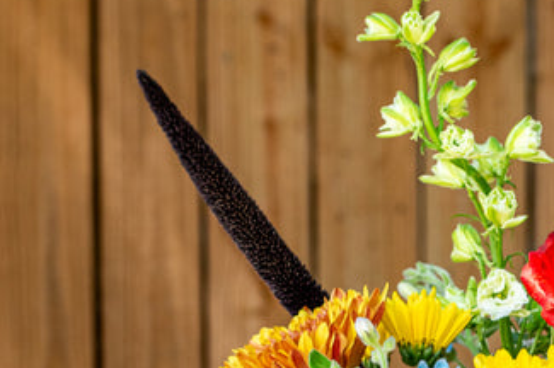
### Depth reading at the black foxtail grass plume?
79 cm.

